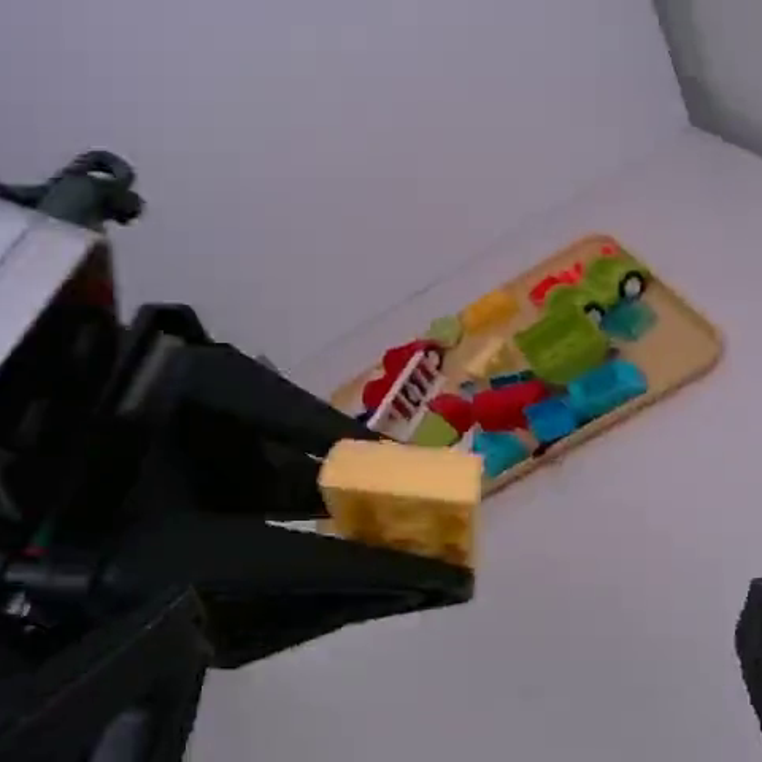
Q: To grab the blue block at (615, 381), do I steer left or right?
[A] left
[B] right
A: B
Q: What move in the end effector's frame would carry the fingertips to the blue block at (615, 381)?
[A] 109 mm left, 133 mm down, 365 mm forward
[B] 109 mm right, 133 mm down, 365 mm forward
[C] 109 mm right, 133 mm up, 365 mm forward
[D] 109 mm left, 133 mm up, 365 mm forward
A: B
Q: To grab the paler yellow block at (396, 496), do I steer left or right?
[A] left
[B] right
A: A
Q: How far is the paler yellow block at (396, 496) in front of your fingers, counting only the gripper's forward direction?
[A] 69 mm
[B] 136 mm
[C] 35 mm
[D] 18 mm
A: C
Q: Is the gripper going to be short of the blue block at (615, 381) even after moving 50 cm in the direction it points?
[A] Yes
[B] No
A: B
